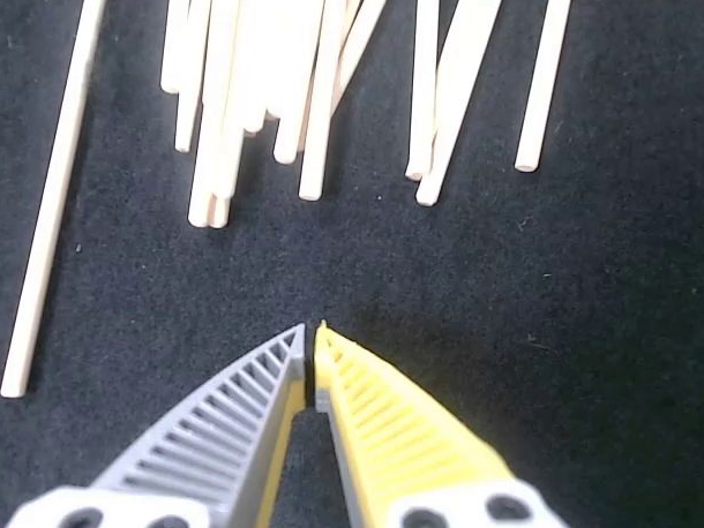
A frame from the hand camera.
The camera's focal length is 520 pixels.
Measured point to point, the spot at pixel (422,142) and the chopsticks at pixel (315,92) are 0.034 metres apart.
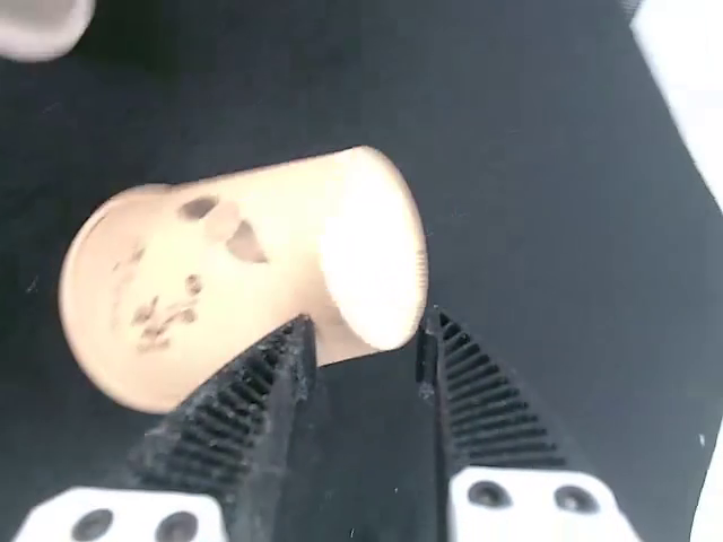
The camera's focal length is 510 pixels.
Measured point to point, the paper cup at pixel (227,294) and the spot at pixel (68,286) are 0.057 metres apart.
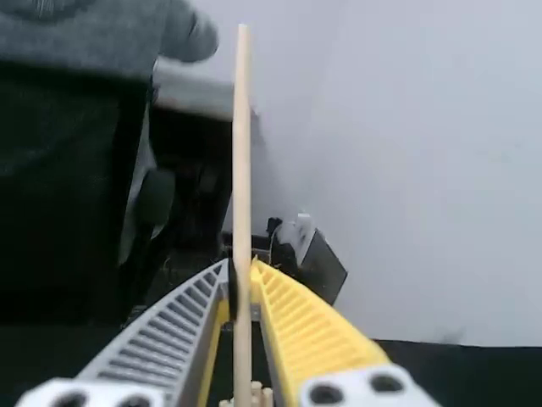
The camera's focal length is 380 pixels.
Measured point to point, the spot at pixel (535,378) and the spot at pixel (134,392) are 0.634 metres apart.
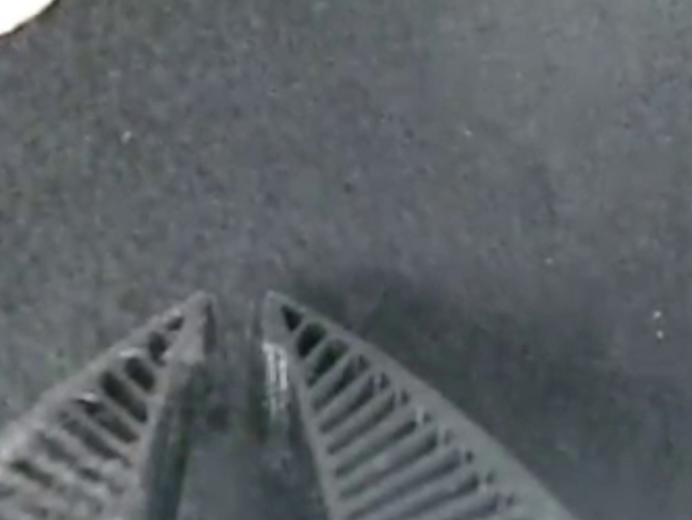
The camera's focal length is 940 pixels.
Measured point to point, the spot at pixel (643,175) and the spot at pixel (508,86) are 0.025 metres apart.
